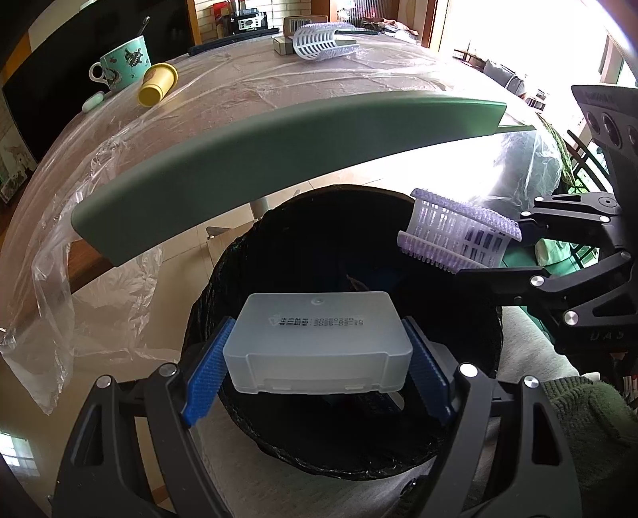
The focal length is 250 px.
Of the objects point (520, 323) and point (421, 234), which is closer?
point (421, 234)

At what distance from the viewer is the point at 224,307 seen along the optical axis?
6.87 inches

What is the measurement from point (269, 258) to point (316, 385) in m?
0.141

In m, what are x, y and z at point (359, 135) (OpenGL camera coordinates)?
(0.020, 0.059, -0.104)

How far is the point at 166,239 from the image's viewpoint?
0.095 m

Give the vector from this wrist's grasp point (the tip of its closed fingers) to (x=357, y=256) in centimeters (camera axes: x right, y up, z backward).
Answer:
(4.5, 4.0, -13.5)

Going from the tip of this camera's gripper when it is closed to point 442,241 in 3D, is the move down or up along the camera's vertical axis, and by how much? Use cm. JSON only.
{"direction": "up", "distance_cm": 4.5}

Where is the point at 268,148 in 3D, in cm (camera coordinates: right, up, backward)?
(-1.9, 4.4, -8.8)

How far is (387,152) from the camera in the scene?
0.398ft

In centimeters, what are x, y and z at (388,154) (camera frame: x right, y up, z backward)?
(4.0, 5.9, -12.3)

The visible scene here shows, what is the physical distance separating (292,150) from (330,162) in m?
0.023

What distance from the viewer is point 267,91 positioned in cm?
13.7

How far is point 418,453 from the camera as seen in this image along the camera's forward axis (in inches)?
4.79

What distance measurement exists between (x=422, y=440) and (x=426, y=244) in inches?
6.01

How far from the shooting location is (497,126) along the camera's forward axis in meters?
0.147

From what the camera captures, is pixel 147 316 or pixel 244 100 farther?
pixel 147 316

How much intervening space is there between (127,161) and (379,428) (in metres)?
0.291

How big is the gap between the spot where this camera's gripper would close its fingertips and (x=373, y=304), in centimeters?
3.3

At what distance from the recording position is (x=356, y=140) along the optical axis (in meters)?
0.105

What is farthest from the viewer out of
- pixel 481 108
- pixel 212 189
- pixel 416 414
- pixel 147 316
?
pixel 147 316

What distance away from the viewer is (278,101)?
0.128 metres

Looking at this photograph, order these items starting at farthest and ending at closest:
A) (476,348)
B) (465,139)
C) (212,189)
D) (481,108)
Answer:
(476,348) → (465,139) → (481,108) → (212,189)

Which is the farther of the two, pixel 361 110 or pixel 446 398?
pixel 361 110

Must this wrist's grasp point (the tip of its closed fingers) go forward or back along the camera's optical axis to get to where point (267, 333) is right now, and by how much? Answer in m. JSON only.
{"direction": "back", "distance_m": 0.030}

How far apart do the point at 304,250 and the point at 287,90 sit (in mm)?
149

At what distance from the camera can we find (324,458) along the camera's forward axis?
12.2 centimetres

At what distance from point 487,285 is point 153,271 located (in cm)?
56.1
